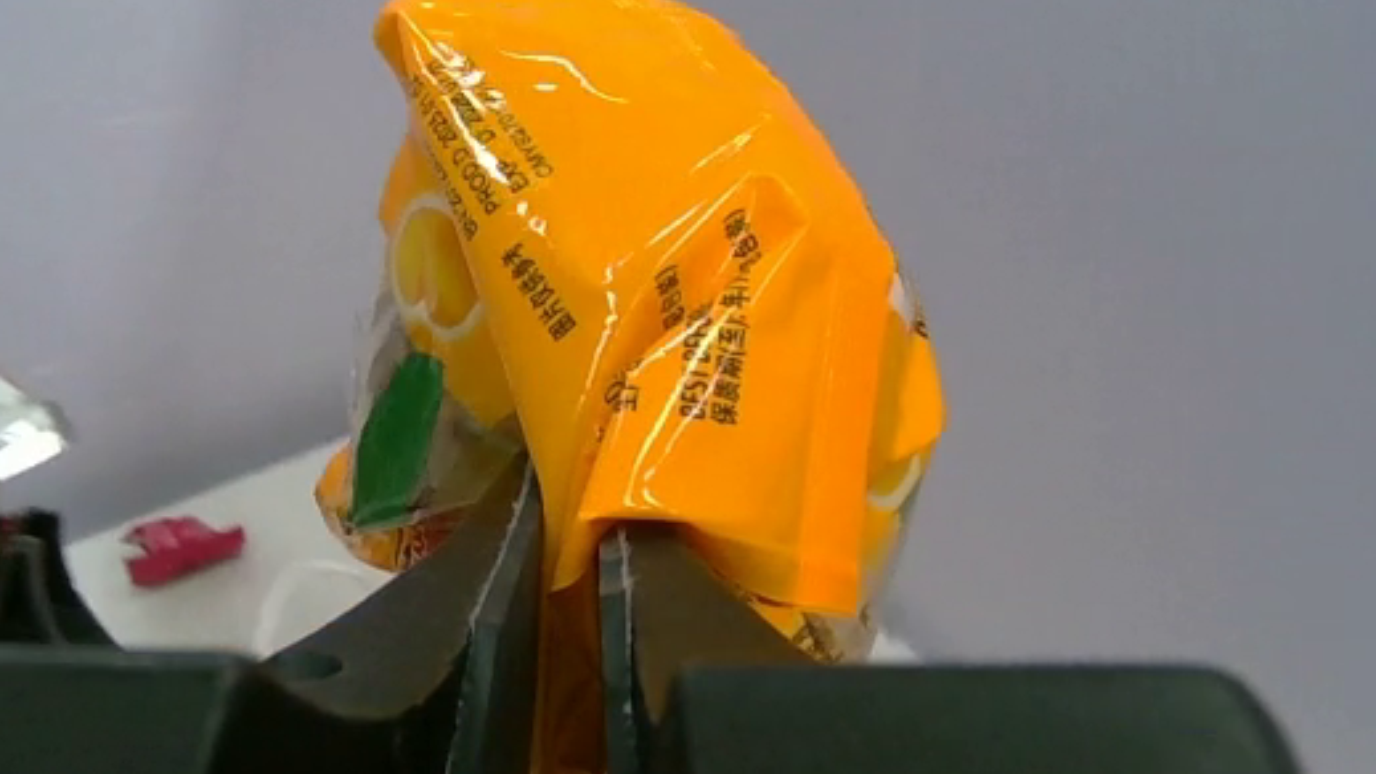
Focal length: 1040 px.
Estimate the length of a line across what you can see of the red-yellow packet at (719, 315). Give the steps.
Real size ≈ 6.1 cm
Opposite edges: (453, 401), (895, 260)
Size in the image = √((895 − 453)² + (401 − 260)²) = 464 px
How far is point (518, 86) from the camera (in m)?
0.140
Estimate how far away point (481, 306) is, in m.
0.136
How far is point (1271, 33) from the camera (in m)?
0.443
